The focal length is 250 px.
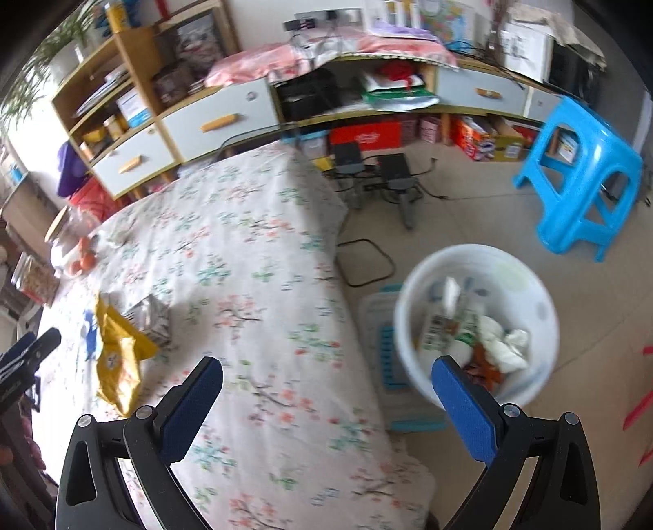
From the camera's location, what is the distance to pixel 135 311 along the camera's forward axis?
0.23 m

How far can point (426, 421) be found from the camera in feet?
1.08

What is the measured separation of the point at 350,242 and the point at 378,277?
5.31 inches

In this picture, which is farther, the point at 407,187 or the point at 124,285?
the point at 407,187

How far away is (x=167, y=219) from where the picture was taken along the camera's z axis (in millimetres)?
352

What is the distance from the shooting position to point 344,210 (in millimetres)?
549

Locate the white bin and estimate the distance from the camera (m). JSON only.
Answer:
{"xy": [481, 326], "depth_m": 0.271}

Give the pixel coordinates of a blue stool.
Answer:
(579,175)

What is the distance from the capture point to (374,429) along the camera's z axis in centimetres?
17.8

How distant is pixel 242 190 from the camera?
0.35 meters

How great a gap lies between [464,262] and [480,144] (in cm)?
81.8

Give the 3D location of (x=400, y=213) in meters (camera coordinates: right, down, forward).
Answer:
(0.206, -0.209, 0.668)

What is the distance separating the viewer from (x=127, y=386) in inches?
7.83

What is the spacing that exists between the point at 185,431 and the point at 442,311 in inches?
13.03

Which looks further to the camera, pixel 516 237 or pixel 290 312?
pixel 516 237

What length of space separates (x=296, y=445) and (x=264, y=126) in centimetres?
84.1

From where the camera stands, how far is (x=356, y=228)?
0.70 metres

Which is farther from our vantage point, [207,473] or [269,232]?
[269,232]

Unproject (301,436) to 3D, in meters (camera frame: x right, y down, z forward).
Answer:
(-0.022, 0.121, 0.178)
